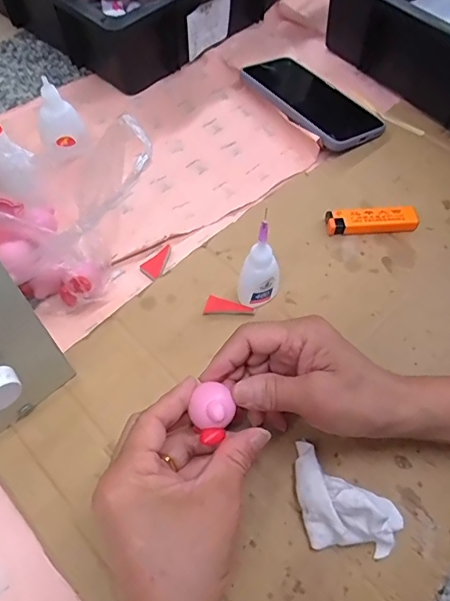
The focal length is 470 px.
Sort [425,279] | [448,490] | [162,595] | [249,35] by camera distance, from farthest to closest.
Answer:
[249,35], [425,279], [448,490], [162,595]

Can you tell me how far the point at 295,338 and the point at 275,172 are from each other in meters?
0.244

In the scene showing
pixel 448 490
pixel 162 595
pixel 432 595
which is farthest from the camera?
pixel 448 490

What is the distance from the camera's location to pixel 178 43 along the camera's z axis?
54.5 cm

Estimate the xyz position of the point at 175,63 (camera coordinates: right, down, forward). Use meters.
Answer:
(-0.058, -0.278, 0.561)

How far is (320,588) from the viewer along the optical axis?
0.285 meters

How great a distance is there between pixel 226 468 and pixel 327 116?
38.3cm

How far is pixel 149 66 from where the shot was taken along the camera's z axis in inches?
21.22

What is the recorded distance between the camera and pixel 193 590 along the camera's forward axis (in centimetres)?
22.3

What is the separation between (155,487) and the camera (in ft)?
0.782

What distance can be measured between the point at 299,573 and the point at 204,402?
0.123 metres

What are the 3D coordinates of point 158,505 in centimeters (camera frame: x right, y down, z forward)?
(-3.3, 10.1, 23.3)

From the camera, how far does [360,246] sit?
42.5 cm

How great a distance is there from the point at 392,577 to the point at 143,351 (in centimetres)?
22.8

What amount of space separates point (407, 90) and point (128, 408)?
447mm

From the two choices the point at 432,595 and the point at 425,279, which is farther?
the point at 425,279

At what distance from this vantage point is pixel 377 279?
0.407 metres

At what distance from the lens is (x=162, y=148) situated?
500 millimetres

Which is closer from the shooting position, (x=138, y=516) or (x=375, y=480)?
(x=138, y=516)

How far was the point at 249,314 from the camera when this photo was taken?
1.257 feet

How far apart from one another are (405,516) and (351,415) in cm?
9.1

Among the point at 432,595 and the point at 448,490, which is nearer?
the point at 432,595

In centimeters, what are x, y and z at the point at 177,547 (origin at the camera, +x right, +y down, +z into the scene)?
(-2.3, 11.9, 22.7)
